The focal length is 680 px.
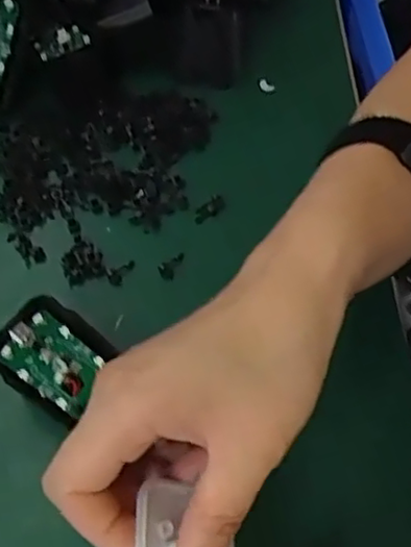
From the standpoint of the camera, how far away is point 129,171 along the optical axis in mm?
410

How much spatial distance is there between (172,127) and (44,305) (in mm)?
156

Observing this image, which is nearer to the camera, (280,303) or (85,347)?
(280,303)

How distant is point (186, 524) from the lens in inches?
8.83

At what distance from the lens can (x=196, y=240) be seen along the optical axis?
1.320ft

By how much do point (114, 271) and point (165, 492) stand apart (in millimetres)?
163

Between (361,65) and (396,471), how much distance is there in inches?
14.05

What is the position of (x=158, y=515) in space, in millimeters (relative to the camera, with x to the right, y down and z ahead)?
(-17, 86, 234)

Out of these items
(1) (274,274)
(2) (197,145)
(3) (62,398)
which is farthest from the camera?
(2) (197,145)

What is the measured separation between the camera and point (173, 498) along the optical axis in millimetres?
238

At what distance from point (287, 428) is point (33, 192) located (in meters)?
0.242

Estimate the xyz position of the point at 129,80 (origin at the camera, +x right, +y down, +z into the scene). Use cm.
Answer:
(-4.6, -11.8, 44.1)

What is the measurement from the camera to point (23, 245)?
1.279 ft

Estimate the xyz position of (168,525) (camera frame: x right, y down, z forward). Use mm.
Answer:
(-13, 89, 232)

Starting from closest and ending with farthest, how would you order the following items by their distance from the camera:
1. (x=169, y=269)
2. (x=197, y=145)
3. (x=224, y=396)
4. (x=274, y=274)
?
1. (x=224, y=396)
2. (x=274, y=274)
3. (x=169, y=269)
4. (x=197, y=145)

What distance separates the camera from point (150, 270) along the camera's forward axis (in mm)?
390

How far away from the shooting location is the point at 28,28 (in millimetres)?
437

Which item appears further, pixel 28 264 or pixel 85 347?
pixel 28 264

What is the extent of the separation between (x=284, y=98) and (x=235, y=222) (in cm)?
10.6

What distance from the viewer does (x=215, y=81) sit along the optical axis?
0.457 m

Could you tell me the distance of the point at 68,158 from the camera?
1.380 feet

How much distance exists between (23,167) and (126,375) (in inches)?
8.94
